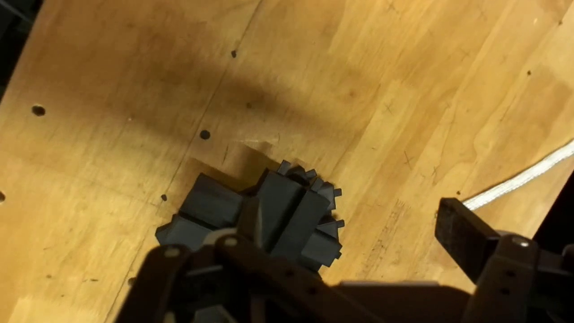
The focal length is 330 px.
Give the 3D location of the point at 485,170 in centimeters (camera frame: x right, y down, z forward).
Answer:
(23.9, 0.9, 40.0)

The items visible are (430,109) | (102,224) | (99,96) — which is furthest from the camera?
(430,109)

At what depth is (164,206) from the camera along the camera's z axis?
311 millimetres

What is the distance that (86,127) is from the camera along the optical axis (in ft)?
0.917

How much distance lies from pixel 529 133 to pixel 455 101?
0.393ft

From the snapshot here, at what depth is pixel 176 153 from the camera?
0.994ft

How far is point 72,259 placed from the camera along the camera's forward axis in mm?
301

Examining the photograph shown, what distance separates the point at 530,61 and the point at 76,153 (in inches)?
19.01

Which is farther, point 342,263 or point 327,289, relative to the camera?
point 342,263

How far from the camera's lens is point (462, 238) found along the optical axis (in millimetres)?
137

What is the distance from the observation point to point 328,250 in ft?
1.046

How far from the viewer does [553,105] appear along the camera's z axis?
0.403 m

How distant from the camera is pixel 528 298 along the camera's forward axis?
0.083m

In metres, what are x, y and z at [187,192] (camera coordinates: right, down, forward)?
(-0.096, 0.027, 0.314)

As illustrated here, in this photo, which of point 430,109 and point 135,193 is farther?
point 430,109

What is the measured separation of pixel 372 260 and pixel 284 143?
0.179m

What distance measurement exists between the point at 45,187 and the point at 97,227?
54mm

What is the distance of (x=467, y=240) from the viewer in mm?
133

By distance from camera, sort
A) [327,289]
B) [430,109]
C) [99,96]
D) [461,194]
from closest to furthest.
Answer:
[327,289], [99,96], [430,109], [461,194]

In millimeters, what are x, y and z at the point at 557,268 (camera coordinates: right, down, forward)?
(90, 35, 110)

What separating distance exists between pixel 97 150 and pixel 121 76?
0.221 ft

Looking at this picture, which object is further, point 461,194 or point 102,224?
point 461,194

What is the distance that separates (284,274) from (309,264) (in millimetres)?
244
